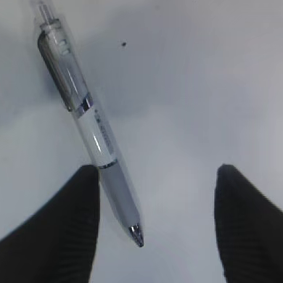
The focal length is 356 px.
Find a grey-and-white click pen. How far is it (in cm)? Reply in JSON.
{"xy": [89, 127], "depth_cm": 19.5}
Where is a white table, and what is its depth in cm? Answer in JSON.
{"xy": [268, 79], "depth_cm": 24.4}
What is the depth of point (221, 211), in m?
0.109
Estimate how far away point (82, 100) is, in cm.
19.2
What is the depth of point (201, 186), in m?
0.229
